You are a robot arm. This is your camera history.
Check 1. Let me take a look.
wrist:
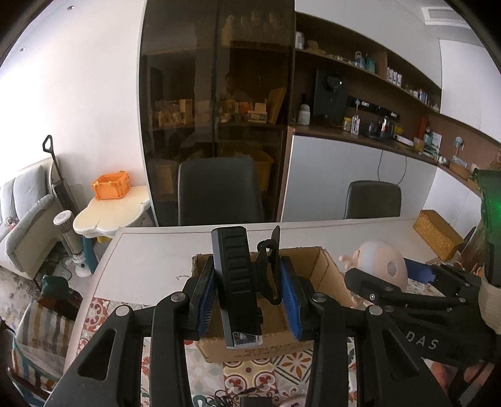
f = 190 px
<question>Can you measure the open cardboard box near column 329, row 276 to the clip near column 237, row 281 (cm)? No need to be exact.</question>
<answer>~26 cm</answer>
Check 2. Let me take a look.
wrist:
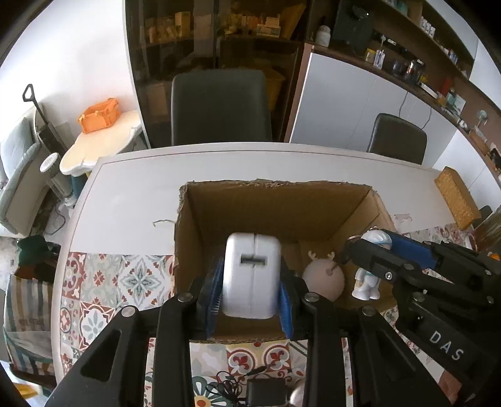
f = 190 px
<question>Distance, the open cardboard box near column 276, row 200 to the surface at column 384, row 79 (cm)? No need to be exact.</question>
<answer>approx 105 cm</answer>
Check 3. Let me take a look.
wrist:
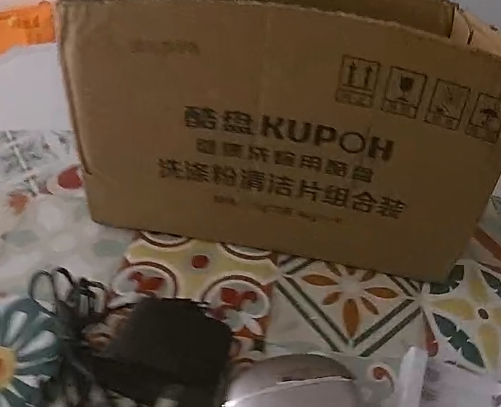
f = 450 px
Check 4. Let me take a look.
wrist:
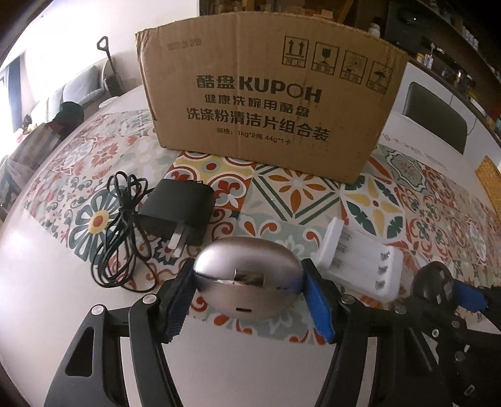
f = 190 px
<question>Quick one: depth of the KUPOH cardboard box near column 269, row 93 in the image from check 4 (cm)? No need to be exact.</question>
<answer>Somewhere near 13 cm.</answer>
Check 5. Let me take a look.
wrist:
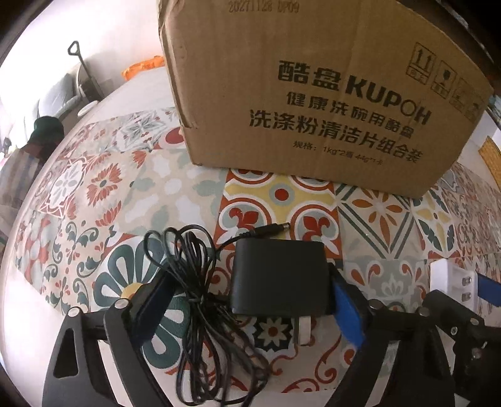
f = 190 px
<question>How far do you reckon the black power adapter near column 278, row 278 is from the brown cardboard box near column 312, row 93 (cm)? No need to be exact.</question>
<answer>approx 10 cm</answer>
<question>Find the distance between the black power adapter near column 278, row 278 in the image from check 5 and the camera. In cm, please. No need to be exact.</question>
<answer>Its depth is about 9 cm.</answer>
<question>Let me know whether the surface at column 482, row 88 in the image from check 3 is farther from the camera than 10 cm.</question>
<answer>Yes</answer>
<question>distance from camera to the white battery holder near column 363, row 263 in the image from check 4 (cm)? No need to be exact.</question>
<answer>The white battery holder near column 363, row 263 in the image from check 4 sits about 12 cm away.</answer>
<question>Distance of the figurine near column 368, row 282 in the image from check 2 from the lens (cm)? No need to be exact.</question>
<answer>Around 11 cm.</answer>
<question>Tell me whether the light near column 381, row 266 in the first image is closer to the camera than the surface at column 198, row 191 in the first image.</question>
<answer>Yes</answer>
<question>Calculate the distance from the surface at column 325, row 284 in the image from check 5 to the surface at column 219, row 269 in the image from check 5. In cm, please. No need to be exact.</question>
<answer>Best guess: 7 cm.</answer>
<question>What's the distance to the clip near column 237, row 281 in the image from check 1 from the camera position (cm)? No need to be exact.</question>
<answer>Depth: 10 cm.</answer>
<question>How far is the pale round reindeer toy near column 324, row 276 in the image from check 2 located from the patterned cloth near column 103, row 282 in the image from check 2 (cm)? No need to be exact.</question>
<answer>Around 37 cm, point to point.</answer>
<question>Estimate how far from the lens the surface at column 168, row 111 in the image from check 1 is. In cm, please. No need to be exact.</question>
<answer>It's roughly 92 cm from the lens.</answer>
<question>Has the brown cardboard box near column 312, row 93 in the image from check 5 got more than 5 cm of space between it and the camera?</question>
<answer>Yes</answer>
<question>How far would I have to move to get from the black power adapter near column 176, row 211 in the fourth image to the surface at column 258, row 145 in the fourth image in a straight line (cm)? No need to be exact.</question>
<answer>It comes to 10 cm.</answer>
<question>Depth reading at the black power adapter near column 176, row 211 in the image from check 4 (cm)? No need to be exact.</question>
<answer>Looks like 13 cm.</answer>
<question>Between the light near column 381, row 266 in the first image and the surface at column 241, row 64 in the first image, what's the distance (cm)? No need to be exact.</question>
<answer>Best guess: 110 cm.</answer>
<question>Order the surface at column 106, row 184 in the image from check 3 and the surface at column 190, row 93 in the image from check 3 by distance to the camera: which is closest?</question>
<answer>The surface at column 190, row 93 in the image from check 3 is closer to the camera.</answer>
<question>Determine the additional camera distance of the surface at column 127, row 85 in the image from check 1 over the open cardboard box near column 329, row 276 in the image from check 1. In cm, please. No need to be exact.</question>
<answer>About 68 cm further away.</answer>
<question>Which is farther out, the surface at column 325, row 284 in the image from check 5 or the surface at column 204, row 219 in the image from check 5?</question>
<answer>The farther one is the surface at column 204, row 219 in the image from check 5.</answer>
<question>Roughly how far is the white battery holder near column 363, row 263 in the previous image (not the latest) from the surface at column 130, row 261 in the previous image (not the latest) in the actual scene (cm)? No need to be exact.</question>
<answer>Somewhere around 18 cm.</answer>
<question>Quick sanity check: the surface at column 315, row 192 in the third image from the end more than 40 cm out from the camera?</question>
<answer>No</answer>
